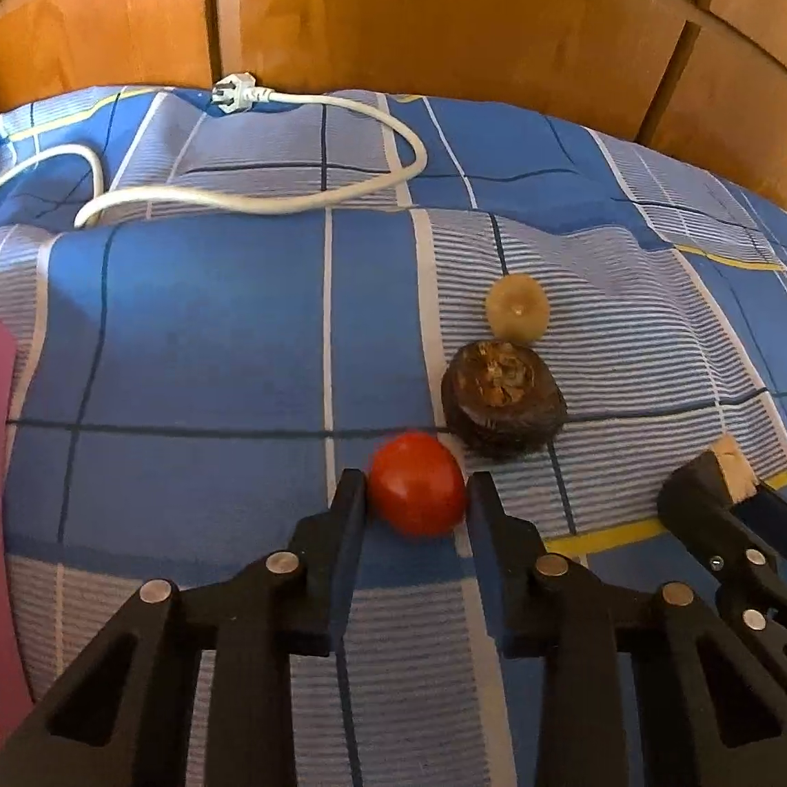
Query: From this photo, how wide is the red tomato?
[a] 3 centimetres [b] 4 centimetres
Result: a
Query: Which object has the greater depth, the bedspread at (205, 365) or the red tomato?
[a] the red tomato [b] the bedspread
Result: b
Query: What is the distance between the bedspread at (205, 365) and the red tomato at (415, 480), measured point to point?
[a] 6 centimetres [b] 9 centimetres
Result: b
